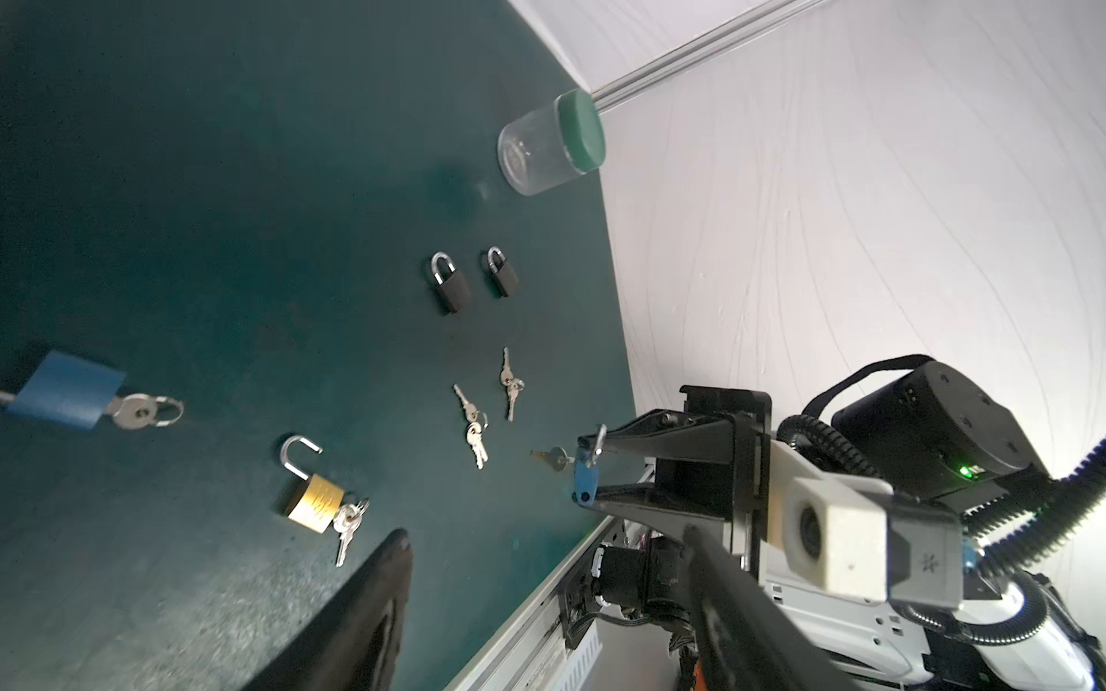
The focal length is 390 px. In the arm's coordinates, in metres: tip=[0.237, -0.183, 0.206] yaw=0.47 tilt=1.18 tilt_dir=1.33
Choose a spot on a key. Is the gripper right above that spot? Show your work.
Key: at (474, 437)
Where the gripper would land: (200, 512)
Gap right in the picture: about 0.195 m
Gap up in the picture: about 0.044 m
Picture right, in the arm's axes = (cos(yaw), sin(yaw)) = (cos(0.47), sin(0.47)) = (0.892, 0.453)
Picture up, in the arm's axes = (-sin(yaw), cos(yaw)) = (-0.453, 0.892)
Move = gap right * picture right + gap up * picture up = 0.195 * (0.892, 0.453) + 0.044 * (-0.453, 0.892) = (0.154, 0.128) m
Target = tip + move = (0.237, -0.183) + (0.154, 0.128) = (0.391, -0.055) m
Length of the move = sqrt(0.154^2 + 0.128^2) = 0.200 m
Lined up (within 0.02 m)? 0.200 >= 0.02, so no
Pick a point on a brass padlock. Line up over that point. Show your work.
Brass padlock: at (317, 500)
Where the gripper would land: (200, 512)
Gap right in the picture: about 0.052 m
Gap up in the picture: about 0.003 m
Picture right, in the arm's axes = (cos(yaw), sin(yaw)) = (cos(0.47), sin(0.47)) = (0.892, 0.453)
Picture up, in the arm's axes = (-sin(yaw), cos(yaw)) = (-0.453, 0.892)
Move = gap right * picture right + gap up * picture up = 0.052 * (0.892, 0.453) + 0.003 * (-0.453, 0.892) = (0.045, 0.026) m
Target = tip + move = (0.237, -0.183) + (0.045, 0.026) = (0.282, -0.157) m
Length of the move = sqrt(0.045^2 + 0.026^2) = 0.052 m
Lined up to begin with (within 0.02 m)? 0.052 >= 0.02, so no
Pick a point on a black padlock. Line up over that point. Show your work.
Black padlock: at (451, 286)
Where the gripper would land: (200, 512)
Gap right in the picture: about 0.144 m
Gap up in the picture: about 0.167 m
Picture right, in the arm's axes = (cos(yaw), sin(yaw)) = (cos(0.47), sin(0.47)) = (0.892, 0.453)
Picture up, in the arm's axes = (-sin(yaw), cos(yaw)) = (-0.453, 0.892)
Move = gap right * picture right + gap up * picture up = 0.144 * (0.892, 0.453) + 0.167 * (-0.453, 0.892) = (0.053, 0.214) m
Target = tip + move = (0.237, -0.183) + (0.053, 0.214) = (0.290, 0.031) m
Length of the move = sqrt(0.053^2 + 0.214^2) = 0.220 m
Lined up to begin with (within 0.02 m)? 0.220 >= 0.02, so no
